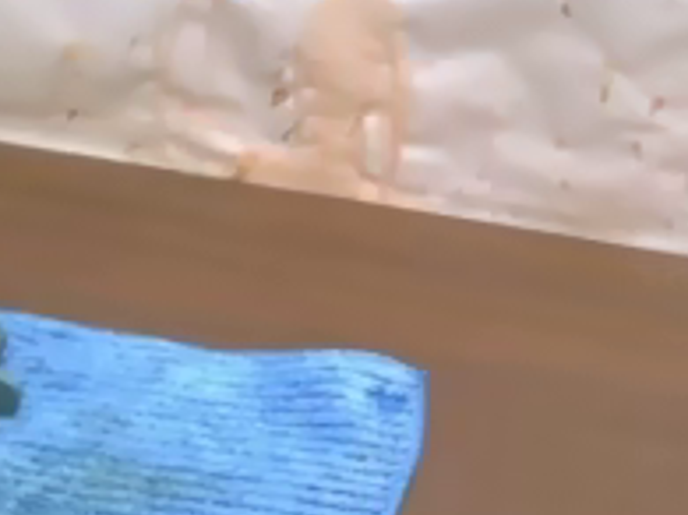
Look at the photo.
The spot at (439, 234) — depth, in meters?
0.600
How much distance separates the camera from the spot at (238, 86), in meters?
0.624
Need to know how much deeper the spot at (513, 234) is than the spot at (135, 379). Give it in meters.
0.162
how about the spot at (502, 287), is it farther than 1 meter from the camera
no
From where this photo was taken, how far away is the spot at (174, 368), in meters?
0.458
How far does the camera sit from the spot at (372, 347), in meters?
0.490
